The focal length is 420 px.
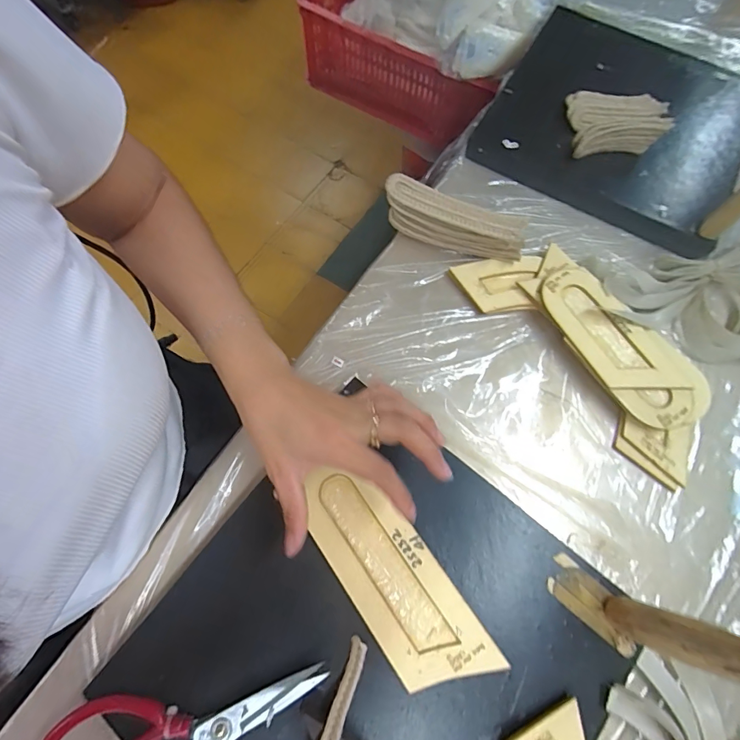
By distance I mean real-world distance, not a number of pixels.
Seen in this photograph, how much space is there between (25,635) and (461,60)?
3.158 feet

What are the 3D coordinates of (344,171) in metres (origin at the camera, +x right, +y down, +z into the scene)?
(-0.087, -0.677, 1.419)

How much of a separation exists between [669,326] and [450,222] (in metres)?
0.253

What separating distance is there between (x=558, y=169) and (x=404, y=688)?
0.539 m

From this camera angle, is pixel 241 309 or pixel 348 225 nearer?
pixel 241 309

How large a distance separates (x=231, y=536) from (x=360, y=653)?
0.450ft

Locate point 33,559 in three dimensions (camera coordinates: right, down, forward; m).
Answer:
(-0.157, 0.088, 0.194)

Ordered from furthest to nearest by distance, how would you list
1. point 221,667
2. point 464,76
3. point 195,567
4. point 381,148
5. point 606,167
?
point 381,148
point 464,76
point 606,167
point 195,567
point 221,667

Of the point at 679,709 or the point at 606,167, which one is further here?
the point at 606,167

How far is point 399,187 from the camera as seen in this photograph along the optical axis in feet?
1.404

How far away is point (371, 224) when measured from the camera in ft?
4.388

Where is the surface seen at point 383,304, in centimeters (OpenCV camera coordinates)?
(1.4, -6.9, 43.8)

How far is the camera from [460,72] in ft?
2.616

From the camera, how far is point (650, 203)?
467 mm

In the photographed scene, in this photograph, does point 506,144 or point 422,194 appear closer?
point 422,194

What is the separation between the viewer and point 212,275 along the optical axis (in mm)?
338

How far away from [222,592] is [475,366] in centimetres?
29.6

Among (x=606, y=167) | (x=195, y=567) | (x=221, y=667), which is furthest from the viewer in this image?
(x=606, y=167)

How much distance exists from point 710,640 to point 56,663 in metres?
0.443

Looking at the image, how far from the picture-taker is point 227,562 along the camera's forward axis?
343 mm

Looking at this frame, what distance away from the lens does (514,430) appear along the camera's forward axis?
39.2cm

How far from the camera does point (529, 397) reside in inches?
15.89

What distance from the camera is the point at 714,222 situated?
43.3 cm
